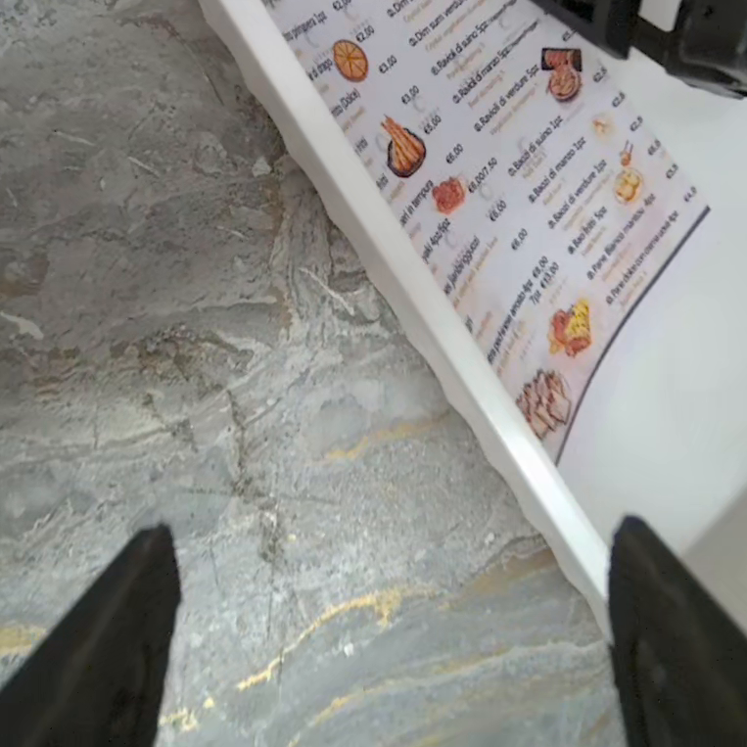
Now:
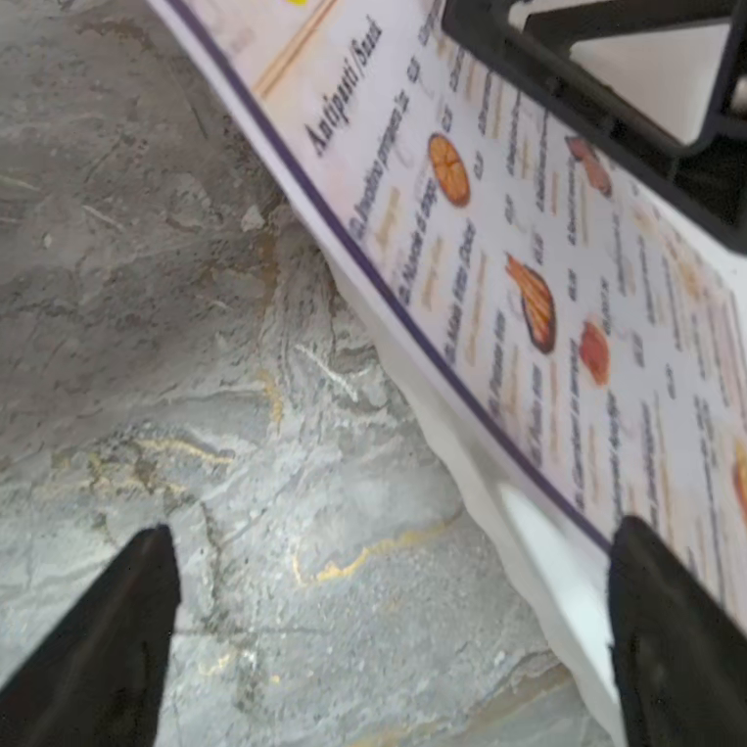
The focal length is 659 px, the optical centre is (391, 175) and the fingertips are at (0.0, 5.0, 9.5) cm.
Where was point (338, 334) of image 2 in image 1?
[335, 259]
